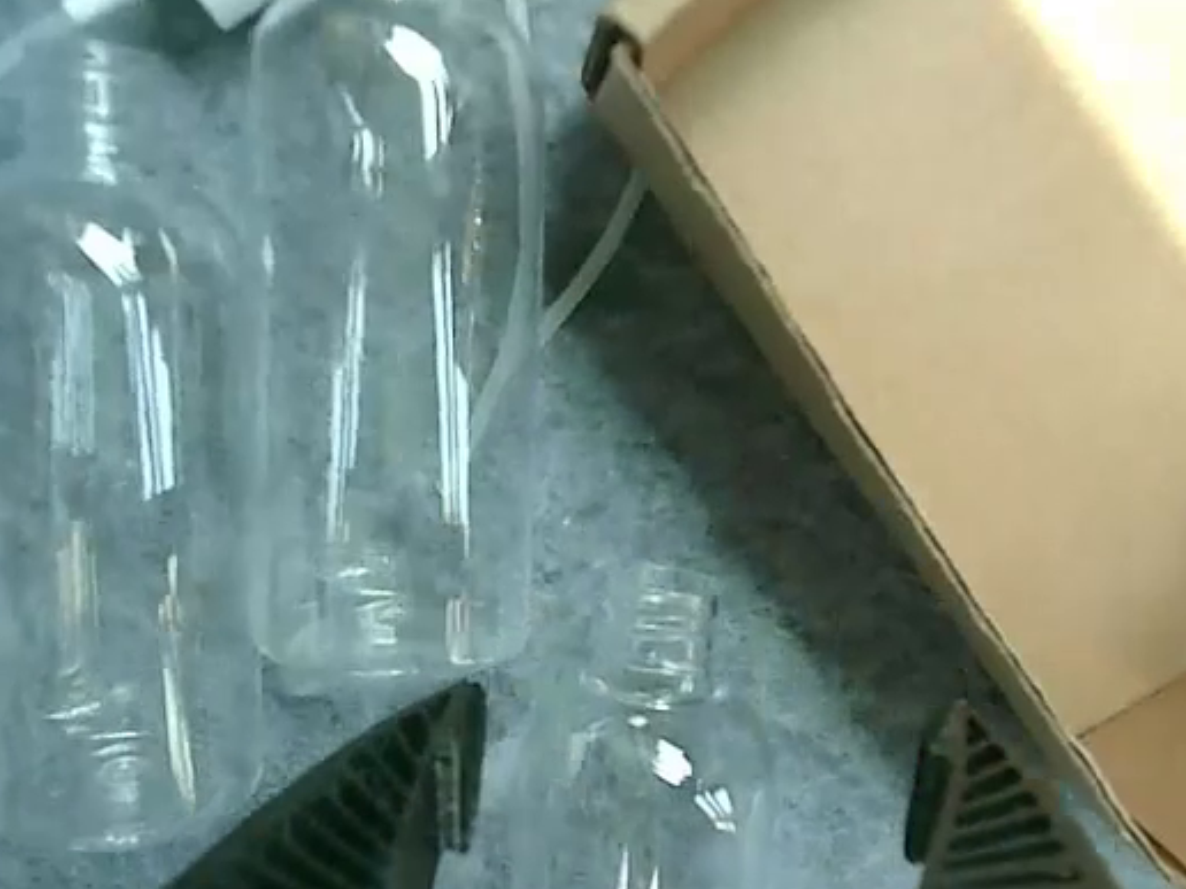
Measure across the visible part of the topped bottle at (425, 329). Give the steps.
Real size ≈ 4.5 cm
Edge pixels: (264, 329), (537, 330)
Size in pixels = √((537 − 264)² + (330 − 329)²) = 273 px
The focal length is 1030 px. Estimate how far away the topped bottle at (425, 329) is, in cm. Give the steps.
Distance from the camera = focal length × real size / size in pixels = 1030 × 4.5 / 273 = 17.0 cm
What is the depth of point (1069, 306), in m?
0.173
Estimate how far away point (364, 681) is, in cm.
18.2
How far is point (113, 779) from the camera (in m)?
0.179
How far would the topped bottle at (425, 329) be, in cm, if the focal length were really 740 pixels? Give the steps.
Distance from the camera = focal length × real size / size in pixels = 740 × 4.5 / 273 = 12.2 cm
